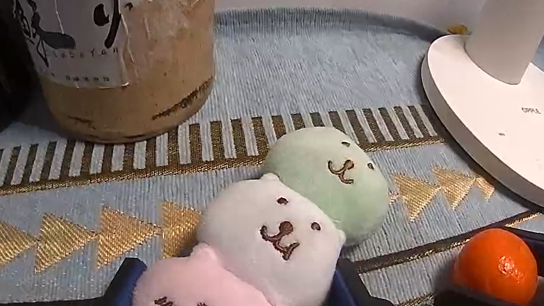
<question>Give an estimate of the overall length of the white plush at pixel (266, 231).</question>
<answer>4.7 cm</answer>
